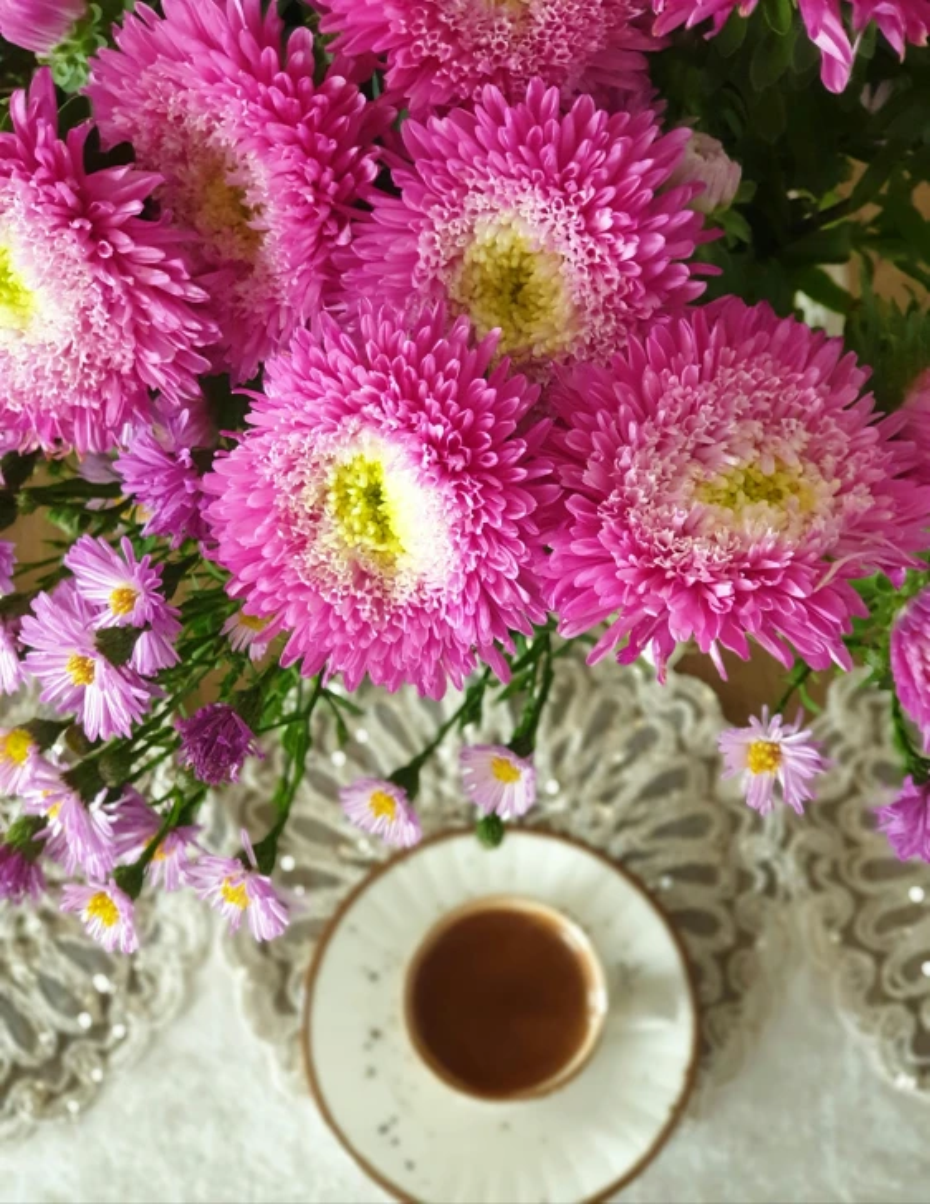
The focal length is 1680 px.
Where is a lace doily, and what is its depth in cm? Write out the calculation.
Position in the image: (588, 791)
Edges: (235, 821), (762, 831)
Size in the image = √((762 - 235)² + (831 - 821)²) = 527 px
Real size ≈ 19.4 cm
Distance = focal length × real size / size in the image = 1680 × 19.4 / 527 = 61.8 cm
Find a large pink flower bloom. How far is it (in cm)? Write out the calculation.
Position in the image: (386, 503)
Edges: (379, 318), (393, 688)
Size in the image = √((393 - 379)² + (688 - 318)²) = 370 px
Real size ≈ 8.2 cm
Distance = focal length × real size / size in the image = 1680 × 8.2 / 370 = 37.2 cm
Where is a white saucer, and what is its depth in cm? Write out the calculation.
Position in the image: (472, 1128)
Edges: (306, 1009), (694, 1055)
Size in the image = √((694 - 306)² + (1055 - 1009)²) = 391 px
Real size ≈ 14.0 cm
Distance = focal length × real size / size in the image = 1680 × 14.0 / 391 = 60.2 cm
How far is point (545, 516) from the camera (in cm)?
37.3
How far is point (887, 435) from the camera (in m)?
0.374
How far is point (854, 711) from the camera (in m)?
0.610
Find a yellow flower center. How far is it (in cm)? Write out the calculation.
Position in the image: (515, 291)
Edges: (475, 230), (556, 354)
Size in the image = √((556 - 475)² + (354 - 230)²) = 148 px
Real size ≈ 3.4 cm
Distance = focal length × real size / size in the image = 1680 × 3.4 / 148 = 38.6 cm
